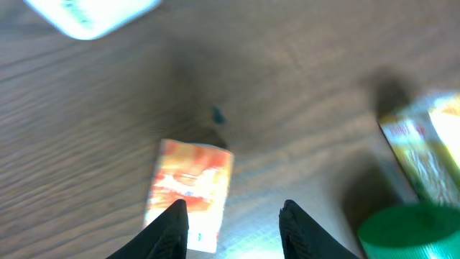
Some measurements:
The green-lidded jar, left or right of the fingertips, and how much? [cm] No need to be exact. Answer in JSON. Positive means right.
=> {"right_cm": 12}
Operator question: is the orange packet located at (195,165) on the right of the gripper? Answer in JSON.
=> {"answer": false}
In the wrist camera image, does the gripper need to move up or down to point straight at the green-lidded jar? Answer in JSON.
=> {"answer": "down"}
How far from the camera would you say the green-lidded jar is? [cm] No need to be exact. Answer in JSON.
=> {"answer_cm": 15}
